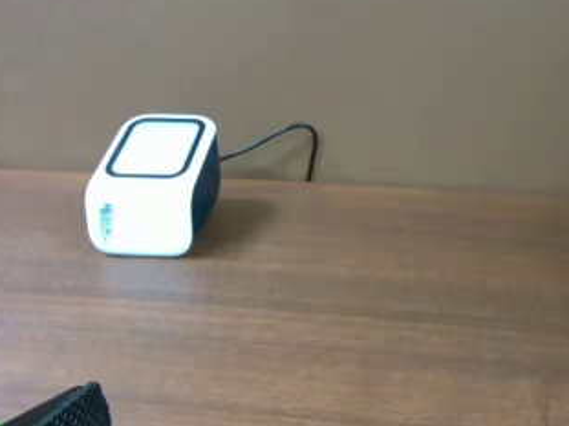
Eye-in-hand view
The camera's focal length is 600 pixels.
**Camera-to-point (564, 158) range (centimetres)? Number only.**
56.8

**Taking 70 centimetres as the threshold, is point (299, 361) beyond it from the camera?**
no

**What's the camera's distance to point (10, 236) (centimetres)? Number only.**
57.7

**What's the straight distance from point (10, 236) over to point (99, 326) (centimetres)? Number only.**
18.6

